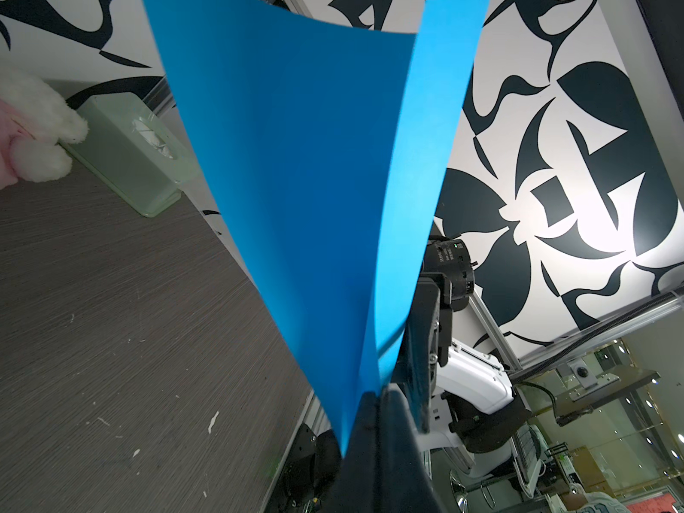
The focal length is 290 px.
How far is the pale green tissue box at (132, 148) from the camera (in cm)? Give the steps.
Physical size ~ 15.7 cm
Endpoints: (104, 182), (159, 118)
Apparent size = sqrt((159 - 104)**2 + (182 - 118)**2) = 84 px
Depth = focal length * physical size / apparent size = 290 * 15.7 / 84 = 54.2 cm
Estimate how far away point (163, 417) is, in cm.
43.2
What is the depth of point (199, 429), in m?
0.465
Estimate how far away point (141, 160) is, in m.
0.526
